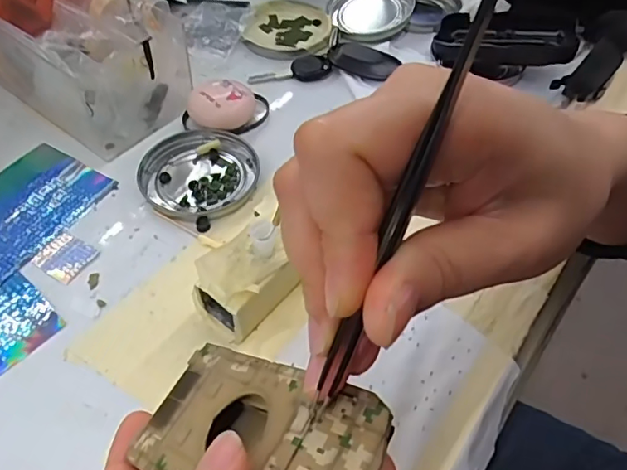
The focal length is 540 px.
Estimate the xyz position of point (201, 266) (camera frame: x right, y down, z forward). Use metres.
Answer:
(-0.057, 0.016, 0.274)

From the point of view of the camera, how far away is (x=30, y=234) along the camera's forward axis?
0.34m

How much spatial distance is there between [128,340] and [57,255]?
0.08 meters

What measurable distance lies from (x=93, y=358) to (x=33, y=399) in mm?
33

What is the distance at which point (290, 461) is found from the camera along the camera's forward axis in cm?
15.3

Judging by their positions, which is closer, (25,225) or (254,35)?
(25,225)

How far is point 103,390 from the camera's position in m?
0.28

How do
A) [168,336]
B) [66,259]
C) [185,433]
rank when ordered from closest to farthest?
[185,433], [168,336], [66,259]

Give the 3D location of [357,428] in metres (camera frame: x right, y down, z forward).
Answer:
(0.012, 0.054, 0.151)

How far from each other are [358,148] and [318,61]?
13.65 inches

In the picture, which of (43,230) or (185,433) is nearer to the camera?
(185,433)

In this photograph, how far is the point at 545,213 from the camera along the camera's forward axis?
0.15 metres

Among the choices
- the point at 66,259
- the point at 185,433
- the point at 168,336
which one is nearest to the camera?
the point at 185,433

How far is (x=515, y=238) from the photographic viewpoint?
0.14 metres

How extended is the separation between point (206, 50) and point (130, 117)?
0.10m

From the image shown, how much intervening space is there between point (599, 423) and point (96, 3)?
44.31 inches

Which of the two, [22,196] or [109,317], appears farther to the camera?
[22,196]

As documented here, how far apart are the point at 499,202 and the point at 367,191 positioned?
46 mm

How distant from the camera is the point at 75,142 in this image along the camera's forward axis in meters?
0.39

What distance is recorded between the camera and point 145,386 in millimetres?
279

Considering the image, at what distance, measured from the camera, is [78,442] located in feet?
0.87

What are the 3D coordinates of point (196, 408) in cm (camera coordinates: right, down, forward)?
(-4.1, 6.1, 19.2)

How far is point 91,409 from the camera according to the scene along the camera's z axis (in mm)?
274
